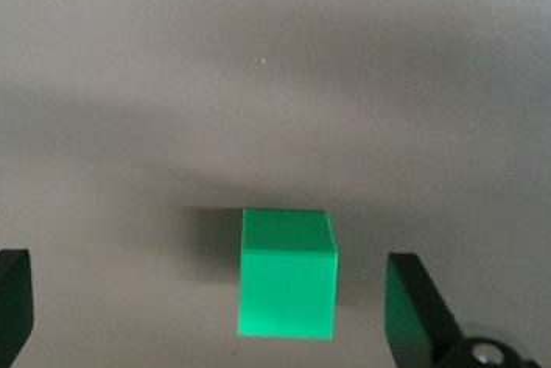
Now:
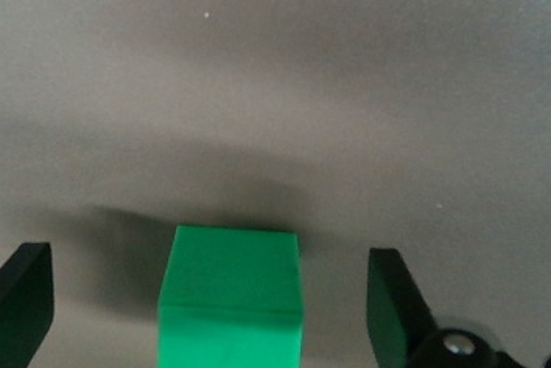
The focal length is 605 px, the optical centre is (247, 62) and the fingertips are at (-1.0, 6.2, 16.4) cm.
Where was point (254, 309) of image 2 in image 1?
[303, 255]
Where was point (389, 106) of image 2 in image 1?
[387, 117]
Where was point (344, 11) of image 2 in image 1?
[349, 43]
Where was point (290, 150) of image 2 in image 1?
[320, 148]
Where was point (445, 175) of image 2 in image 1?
[431, 167]
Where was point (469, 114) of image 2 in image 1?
[444, 122]
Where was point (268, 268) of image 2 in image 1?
[310, 231]
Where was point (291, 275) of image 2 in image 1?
[326, 235]
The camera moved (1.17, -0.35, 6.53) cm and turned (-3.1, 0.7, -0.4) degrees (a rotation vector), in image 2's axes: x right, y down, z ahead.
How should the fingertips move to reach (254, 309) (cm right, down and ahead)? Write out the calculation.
Match in image 1: (303, 255)
Lens distortion: small
Corrected for the turn = (303, 255) rotated by (3.1, -0.7, 0.4) degrees = (294, 220)
Disparity in y = 220 − 309 = -89 px
Pixels from centre = 220 − 62 = 158 px
Depth = (focal length × move down − pixels from centre × move ahead) / disparity = (605 × (-0.35) − 158 × 6.53) / (-89) = (-211.75 − 1031.74) / (-89) = -1243.49 / (-89) = 14.0 cm
Right of the camera = (x − centre x) × depth / focal length = (254 − 247) × 14.0 / 605 = 0.2 cm
Down from the camera = (y − centre y) × depth / focal length = (309 − 62) × 14.0 / 605 = 5.7 cm
From the fingertips = (right, down, depth) − fingertips = (0.2, 5.7, 14.0) − (-1.0, 6.2, 16.4) = (1.2, -0.5, -2.4) cm
Between the fingers? yes
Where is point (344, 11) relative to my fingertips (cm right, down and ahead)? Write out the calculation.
Match in image 1: (349, 43)
Lens distortion: small
Corrected for the turn = (349, 43) rotated by (3.1, -0.7, 0.4) degrees = (342, 11)
Disparity in x = 342 − 344 = -2 px, too small to triangulate
Depth by eye ≈ 14.9 cm
Right of the camera = (x − centre x) × depth / focal length = (344 − 247) × 14.9 / 605 = 2.4 cm
Down from the camera = (y − centre y) × depth / focal length = (11 − 62) × 14.9 / 605 = -1.3 cm
From the fingertips = (right, down, depth) − fingertips = (2.4, -1.3, 14.9) − (-1.0, 6.2, 16.4) = (3.4, -7.5, -1.5) cm
Between the fingers? no
